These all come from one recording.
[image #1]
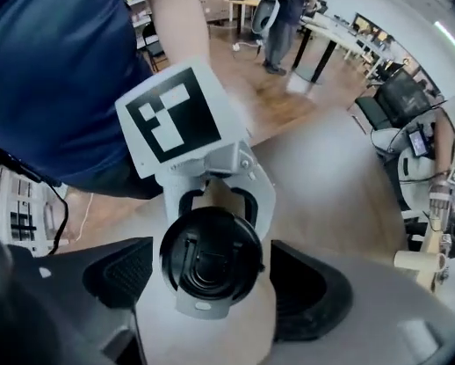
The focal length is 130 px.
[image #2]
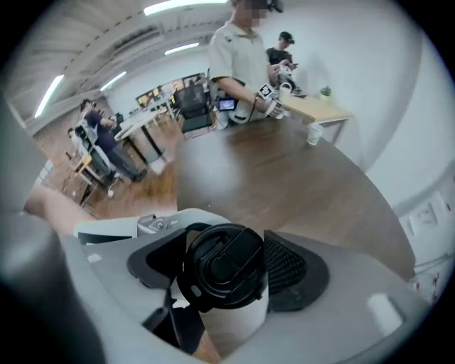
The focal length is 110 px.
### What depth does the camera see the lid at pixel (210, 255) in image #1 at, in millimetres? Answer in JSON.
{"estimate_mm": 118}

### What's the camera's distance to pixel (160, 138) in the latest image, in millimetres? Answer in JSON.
{"estimate_mm": 2345}

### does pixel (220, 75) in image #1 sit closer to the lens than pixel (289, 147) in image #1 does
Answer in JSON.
{"estimate": false}

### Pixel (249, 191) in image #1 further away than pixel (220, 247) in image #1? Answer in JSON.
{"estimate": true}

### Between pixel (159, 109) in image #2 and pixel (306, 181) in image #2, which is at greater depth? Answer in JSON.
{"estimate": "pixel (159, 109) in image #2"}

